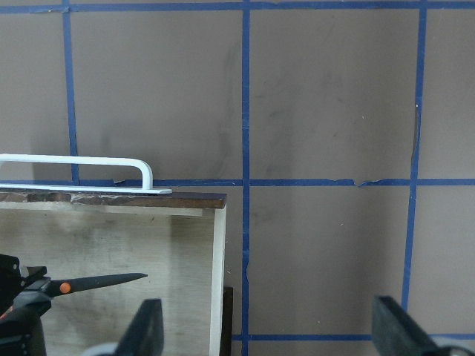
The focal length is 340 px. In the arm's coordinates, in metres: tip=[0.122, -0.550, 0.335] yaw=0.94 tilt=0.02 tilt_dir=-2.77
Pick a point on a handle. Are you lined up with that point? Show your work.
Handle: at (5, 157)
Where the gripper would land: (252, 199)
Offset right in the image: about -0.249 m
Offset up in the image: about 0.067 m
Image right, in the arm's axes = (cos(yaw), sin(yaw)) = (cos(0.94), sin(0.94)) = (0.590, 0.808)
Image up, in the arm's axes = (-sin(yaw), cos(yaw)) = (-0.808, 0.590)
Move = offset right * image right + offset up * image up = -0.249 * (0.590, 0.808) + 0.067 * (-0.808, 0.590) = (-0.201, -0.162) m
Goal = tip + move = (0.122, -0.550) + (-0.201, -0.162) = (-0.079, -0.712) m
Distance to move = sqrt((-0.201)^2 + (-0.162)^2) = 0.258 m
Lined up (within 0.02 m)? 0.258 >= 0.02, so no
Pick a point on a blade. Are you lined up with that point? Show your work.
Blade: at (60, 287)
Where the gripper would land: (252, 199)
Offset right in the image: about -0.198 m
Offset up in the image: about -0.066 m
Image right, in the arm's axes = (cos(yaw), sin(yaw)) = (cos(0.94), sin(0.94)) = (0.590, 0.808)
Image up, in the arm's axes = (-sin(yaw), cos(yaw)) = (-0.808, 0.590)
Move = offset right * image right + offset up * image up = -0.198 * (0.590, 0.808) + (-0.066) * (-0.808, 0.590) = (-0.063, -0.199) m
Goal = tip + move = (0.122, -0.550) + (-0.063, -0.199) = (0.059, -0.749) m
Distance to move = sqrt((-0.063)^2 + (-0.199)^2) = 0.209 m
Lined up (within 0.02 m)? 0.209 >= 0.02, so no
